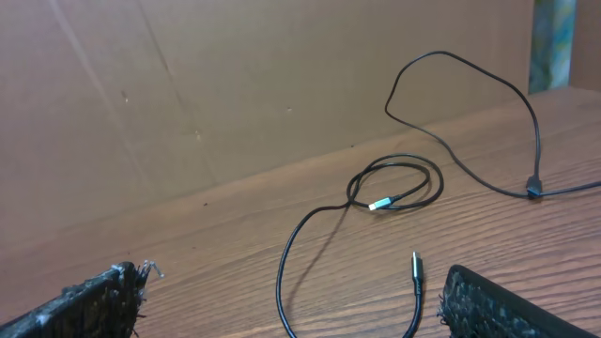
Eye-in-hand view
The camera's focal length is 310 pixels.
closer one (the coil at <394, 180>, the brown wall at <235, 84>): the coil
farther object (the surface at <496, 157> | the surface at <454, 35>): the surface at <454, 35>
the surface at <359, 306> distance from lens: 11.6 inches
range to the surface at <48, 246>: 24.5 inches
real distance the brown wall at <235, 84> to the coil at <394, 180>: 13.3 inches
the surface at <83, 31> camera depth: 20.8 inches
